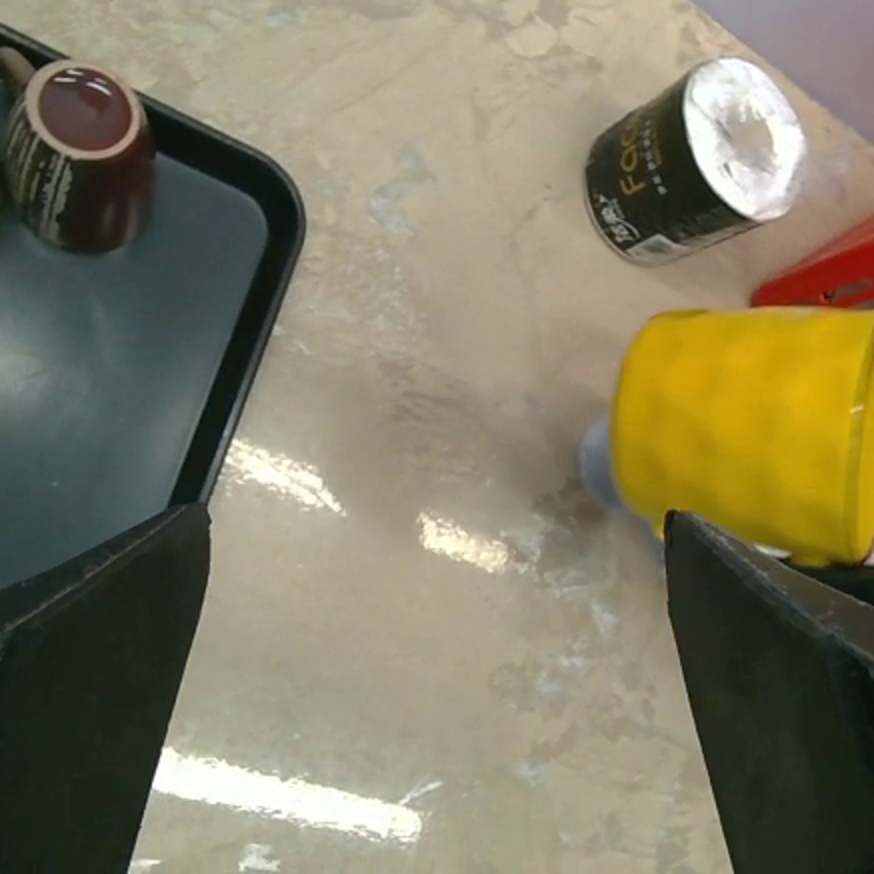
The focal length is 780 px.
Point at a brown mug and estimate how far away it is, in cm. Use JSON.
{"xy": [79, 149], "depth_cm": 30.5}
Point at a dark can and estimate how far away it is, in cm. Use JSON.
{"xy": [701, 165], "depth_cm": 43.6}
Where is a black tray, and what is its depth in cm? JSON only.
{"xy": [75, 413], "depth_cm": 37.2}
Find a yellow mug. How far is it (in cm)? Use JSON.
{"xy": [755, 419], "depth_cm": 24.6}
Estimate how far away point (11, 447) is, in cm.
35.8
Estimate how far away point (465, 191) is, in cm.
48.4
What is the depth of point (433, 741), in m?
0.436
